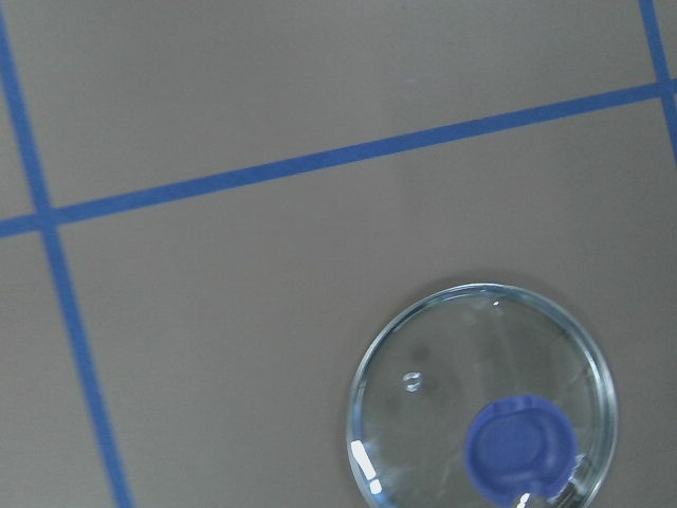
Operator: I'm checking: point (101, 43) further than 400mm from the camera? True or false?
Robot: False
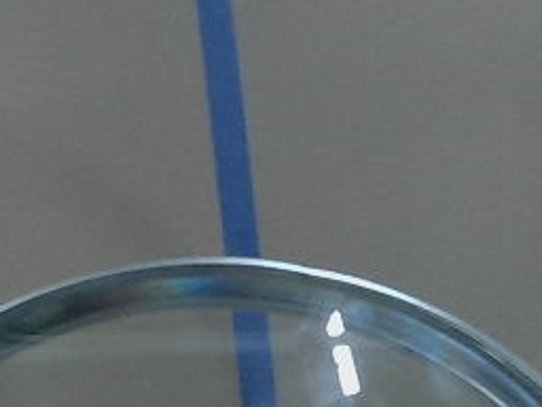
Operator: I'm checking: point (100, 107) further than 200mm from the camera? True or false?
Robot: True
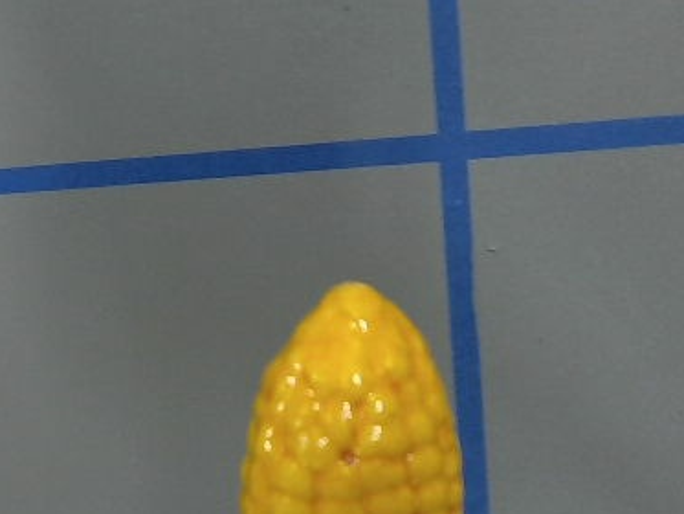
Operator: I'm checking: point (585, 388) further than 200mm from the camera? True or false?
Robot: True
